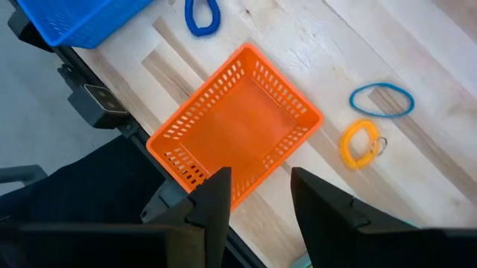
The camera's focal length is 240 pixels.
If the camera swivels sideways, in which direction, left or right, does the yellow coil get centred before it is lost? right
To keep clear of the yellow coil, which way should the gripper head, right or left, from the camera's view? left
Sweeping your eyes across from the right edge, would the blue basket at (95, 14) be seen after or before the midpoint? after
